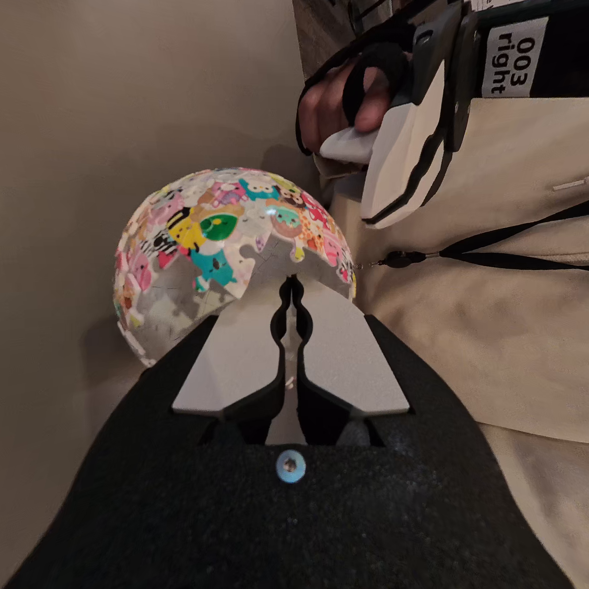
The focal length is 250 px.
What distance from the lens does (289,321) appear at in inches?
4.88

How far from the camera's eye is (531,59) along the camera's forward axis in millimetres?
147

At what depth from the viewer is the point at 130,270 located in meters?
0.094

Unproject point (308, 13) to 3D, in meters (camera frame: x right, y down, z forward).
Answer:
(0.087, -1.756, 1.543)

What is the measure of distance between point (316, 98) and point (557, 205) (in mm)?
261

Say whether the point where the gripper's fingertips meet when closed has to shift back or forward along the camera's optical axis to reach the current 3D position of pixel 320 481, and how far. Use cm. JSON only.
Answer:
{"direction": "back", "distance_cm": 9.6}

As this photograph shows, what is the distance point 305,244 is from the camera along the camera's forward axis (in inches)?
3.89

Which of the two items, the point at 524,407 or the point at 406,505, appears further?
the point at 524,407

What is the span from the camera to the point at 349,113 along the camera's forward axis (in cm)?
14.9

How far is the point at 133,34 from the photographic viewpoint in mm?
170

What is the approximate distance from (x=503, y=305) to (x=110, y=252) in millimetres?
368

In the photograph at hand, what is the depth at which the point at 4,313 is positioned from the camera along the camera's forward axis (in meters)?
0.121

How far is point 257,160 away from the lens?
25.7 centimetres

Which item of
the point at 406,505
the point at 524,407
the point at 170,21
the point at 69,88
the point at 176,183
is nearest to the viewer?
the point at 406,505

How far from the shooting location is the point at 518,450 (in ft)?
0.850

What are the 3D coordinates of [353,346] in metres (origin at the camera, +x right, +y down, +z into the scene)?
(0.019, 0.017, 0.082)

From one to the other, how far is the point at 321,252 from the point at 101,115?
0.170 meters

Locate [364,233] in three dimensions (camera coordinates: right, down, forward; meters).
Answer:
(0.100, -0.088, 0.353)

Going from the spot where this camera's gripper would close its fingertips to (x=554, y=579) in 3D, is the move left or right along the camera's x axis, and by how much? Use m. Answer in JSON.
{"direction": "right", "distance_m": 0.043}

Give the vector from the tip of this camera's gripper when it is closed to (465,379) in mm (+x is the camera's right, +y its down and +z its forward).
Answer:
(203, 110, 147)

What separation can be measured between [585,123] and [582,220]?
8.8 centimetres

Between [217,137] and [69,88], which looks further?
[217,137]

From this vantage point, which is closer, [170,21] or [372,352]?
[372,352]

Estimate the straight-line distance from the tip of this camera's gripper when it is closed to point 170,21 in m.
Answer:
0.226

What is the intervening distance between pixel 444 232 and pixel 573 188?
0.362ft

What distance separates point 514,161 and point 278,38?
0.296 metres

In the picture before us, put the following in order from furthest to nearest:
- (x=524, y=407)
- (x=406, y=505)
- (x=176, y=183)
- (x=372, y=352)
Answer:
(x=524, y=407) > (x=176, y=183) > (x=372, y=352) > (x=406, y=505)
